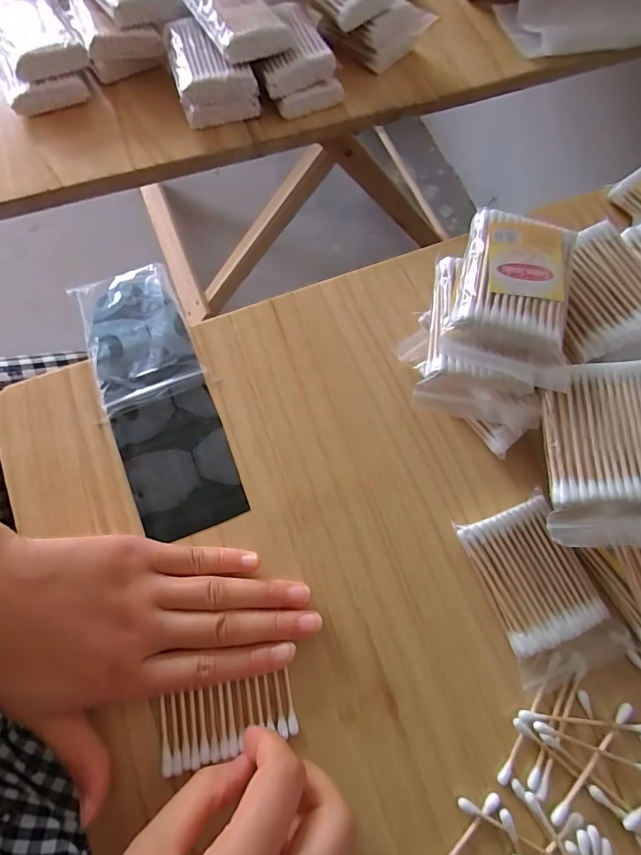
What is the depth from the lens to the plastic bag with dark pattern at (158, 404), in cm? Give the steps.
Opposite edges: (112, 278), (202, 532)
Physical size across the line of sight ≈ 16.8 cm
Size in the image = sqrt((202 - 112)^2 + (532 - 278)^2) = 269 px
Focal length ≈ 440 px
Distance from the camera = focal length * physical size / size in the image = 440 * 16.8 / 269 = 27.5 cm
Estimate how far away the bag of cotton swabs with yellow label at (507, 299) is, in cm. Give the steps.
Opposite edges: (541, 221), (499, 373)
Physical size across the line of sight ≈ 8.0 cm
Size in the image = sqrt((541 - 499)^2 + (373 - 221)^2) = 158 px
Distance from the camera = focal length * physical size / size in the image = 440 * 8.0 / 158 = 22.3 cm
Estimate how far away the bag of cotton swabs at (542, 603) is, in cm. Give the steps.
Opposite edges: (508, 508), (581, 675)
Physical size across the line of sight ≈ 10.0 cm
Size in the image = sqrt((581 - 508)^2 + (675 - 508)^2) = 182 px
Distance from the camera = focal length * physical size / size in the image = 440 * 10.0 / 182 = 24.2 cm
